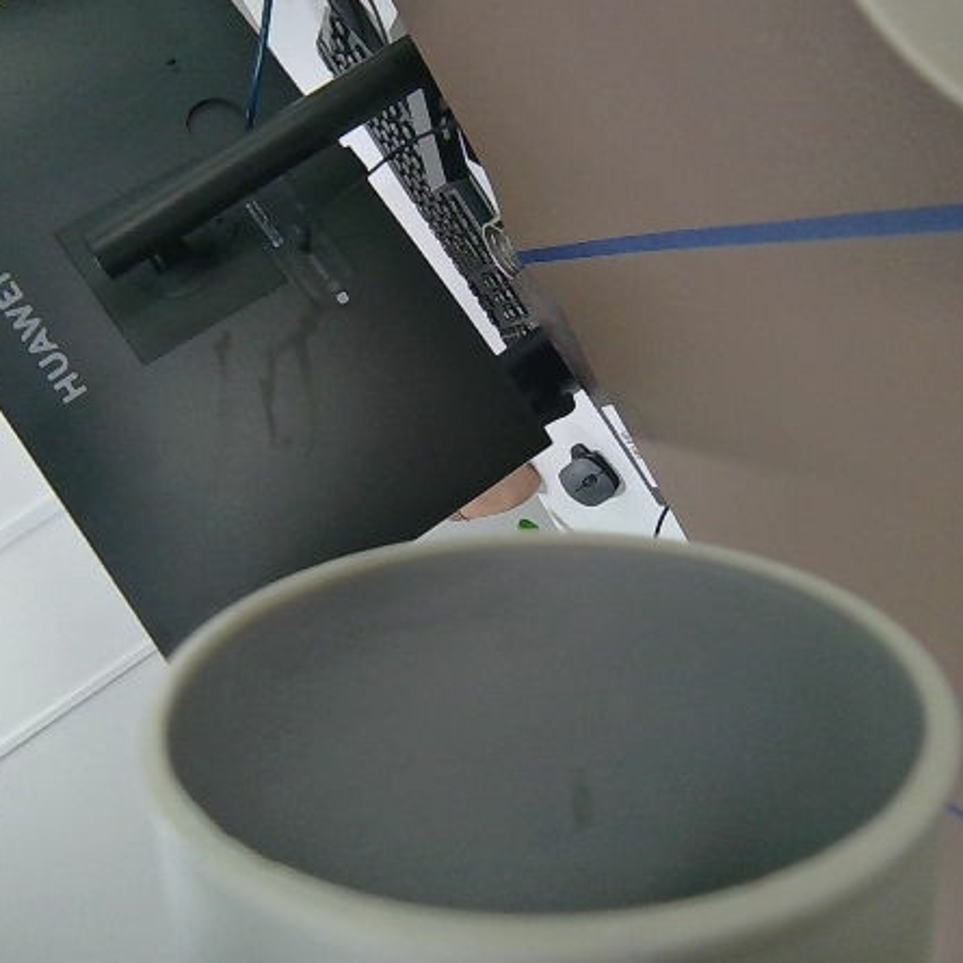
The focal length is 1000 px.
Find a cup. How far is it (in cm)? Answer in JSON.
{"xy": [535, 747], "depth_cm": 14.5}
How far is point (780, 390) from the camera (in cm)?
49.6
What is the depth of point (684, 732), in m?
0.140
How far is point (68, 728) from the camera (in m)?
2.460
